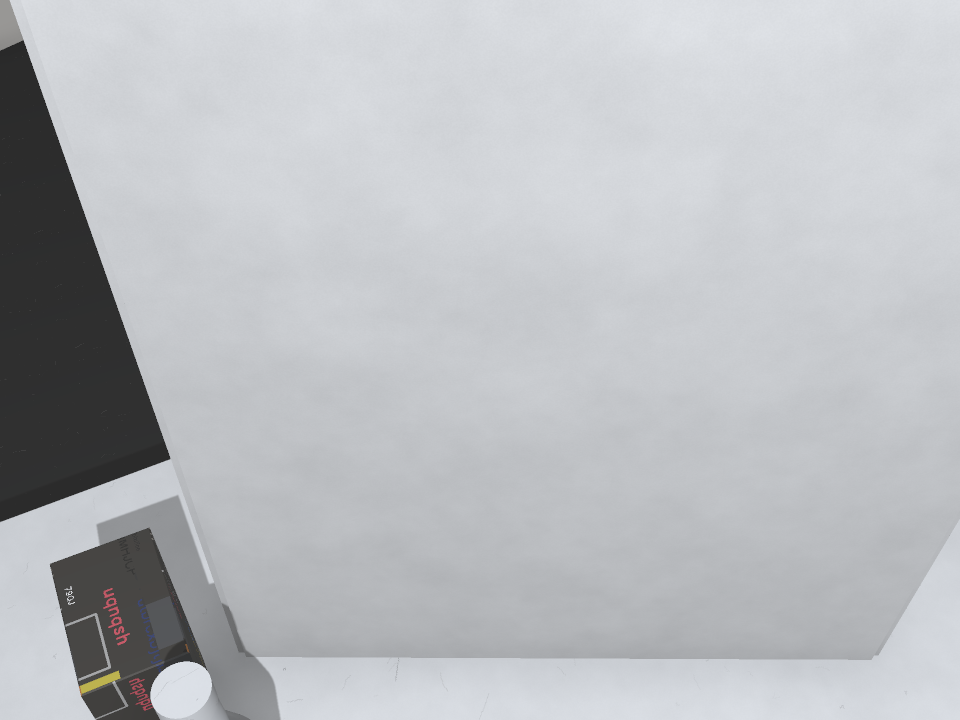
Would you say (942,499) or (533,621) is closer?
(942,499)

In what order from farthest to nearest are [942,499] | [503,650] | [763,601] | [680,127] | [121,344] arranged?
1. [121,344]
2. [503,650]
3. [763,601]
4. [942,499]
5. [680,127]

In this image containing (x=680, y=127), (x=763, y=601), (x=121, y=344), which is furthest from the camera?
(x=121, y=344)

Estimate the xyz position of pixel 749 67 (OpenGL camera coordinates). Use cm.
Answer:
(10.6, 11.5, -42.1)

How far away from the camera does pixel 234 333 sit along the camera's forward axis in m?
0.535

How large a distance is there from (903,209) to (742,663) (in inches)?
16.89

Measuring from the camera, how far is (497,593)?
723 millimetres

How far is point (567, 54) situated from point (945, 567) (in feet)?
2.005

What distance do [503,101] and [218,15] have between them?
115 millimetres

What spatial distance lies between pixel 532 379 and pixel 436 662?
319 millimetres

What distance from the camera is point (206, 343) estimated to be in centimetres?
54.1

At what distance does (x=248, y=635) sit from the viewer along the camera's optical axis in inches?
30.25

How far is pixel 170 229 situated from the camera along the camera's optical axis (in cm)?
48.5

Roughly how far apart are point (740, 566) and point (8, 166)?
2.046 meters

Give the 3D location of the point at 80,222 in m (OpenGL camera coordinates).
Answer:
(-0.805, 0.277, -2.161)

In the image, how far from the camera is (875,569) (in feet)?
2.292

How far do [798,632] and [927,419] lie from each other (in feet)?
0.791

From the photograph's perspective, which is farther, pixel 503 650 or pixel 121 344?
pixel 121 344

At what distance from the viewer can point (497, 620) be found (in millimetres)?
751

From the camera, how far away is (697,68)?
0.422 metres

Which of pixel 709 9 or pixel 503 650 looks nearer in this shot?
pixel 709 9

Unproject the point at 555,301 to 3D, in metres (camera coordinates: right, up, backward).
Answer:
(0.036, 0.028, -0.518)

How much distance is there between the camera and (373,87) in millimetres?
429
